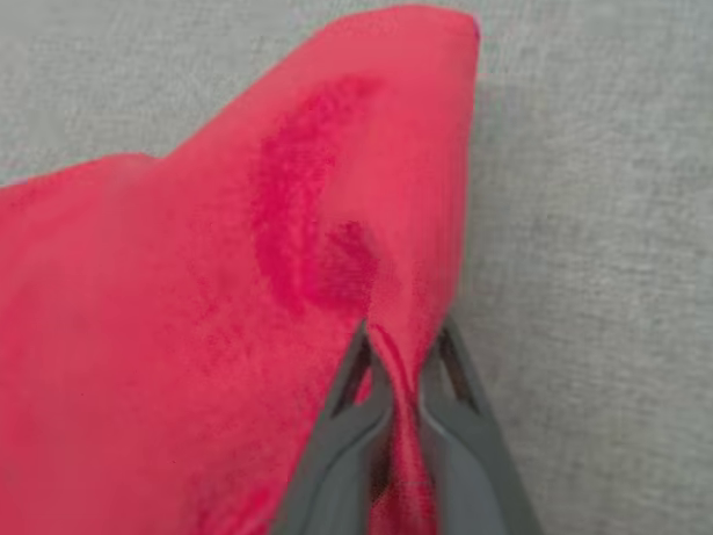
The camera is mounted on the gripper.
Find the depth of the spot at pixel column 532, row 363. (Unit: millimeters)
132 millimeters
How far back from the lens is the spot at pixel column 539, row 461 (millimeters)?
125 millimeters
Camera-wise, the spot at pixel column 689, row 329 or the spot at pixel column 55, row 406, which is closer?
the spot at pixel column 689, row 329
